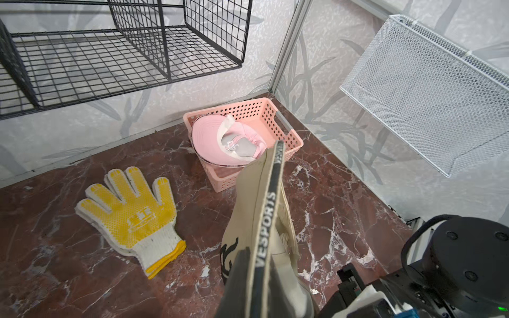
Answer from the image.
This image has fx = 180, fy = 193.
In this picture, how far from the camera is the yellow work glove? (Unit: centimeters) Digits only. 37.4
In this picture, how far from the camera is the pink basket? (Unit: centimeters) Digits only. 63.4
The length of the yellow work glove is what? (Unit: centimeters) Digits only. 23.4
